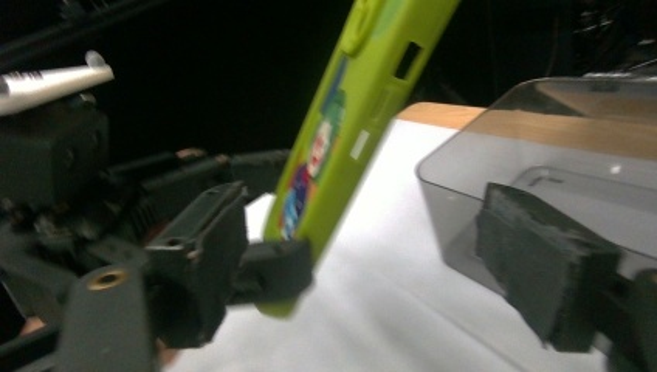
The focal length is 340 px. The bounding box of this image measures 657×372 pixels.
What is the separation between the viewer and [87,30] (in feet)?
2.382

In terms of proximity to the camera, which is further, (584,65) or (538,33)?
(584,65)

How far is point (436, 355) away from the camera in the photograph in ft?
0.796

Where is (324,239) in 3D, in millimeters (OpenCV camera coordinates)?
(-1, 20, 124)

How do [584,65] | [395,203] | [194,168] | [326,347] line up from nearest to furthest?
1. [194,168]
2. [326,347]
3. [395,203]
4. [584,65]

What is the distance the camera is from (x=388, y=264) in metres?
0.328

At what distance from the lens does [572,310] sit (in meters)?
0.066

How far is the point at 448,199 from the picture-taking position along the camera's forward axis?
237 mm

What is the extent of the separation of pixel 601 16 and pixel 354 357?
1.799 meters

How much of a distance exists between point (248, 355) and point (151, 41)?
0.785 metres

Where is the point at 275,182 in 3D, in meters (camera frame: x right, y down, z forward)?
(-0.031, -0.002, 0.198)

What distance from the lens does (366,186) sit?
1.472 feet

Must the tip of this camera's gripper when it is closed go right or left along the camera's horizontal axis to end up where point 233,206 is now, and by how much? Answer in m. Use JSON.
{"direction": "left", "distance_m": 0.031}

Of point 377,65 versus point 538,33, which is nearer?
point 377,65

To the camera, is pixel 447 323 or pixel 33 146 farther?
pixel 447 323

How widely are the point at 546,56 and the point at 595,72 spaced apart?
0.461 m

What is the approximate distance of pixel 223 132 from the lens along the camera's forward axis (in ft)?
3.066

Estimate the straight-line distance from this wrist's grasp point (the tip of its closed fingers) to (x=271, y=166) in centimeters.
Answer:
9.1

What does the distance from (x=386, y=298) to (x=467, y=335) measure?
7.3 cm

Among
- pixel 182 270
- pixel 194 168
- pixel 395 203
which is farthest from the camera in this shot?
pixel 395 203

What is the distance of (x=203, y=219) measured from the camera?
2.80 inches

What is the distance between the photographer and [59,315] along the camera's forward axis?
11.5 cm

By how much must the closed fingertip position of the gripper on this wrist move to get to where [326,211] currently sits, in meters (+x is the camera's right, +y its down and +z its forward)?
(-0.009, 0.003, 0.008)

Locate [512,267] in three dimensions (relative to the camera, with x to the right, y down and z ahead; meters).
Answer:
(0.046, 0.020, 0.083)

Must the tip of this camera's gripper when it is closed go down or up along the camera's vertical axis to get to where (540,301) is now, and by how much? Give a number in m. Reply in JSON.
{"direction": "down", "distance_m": 0.019}

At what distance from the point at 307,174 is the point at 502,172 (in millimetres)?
273

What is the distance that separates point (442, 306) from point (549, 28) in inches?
53.16
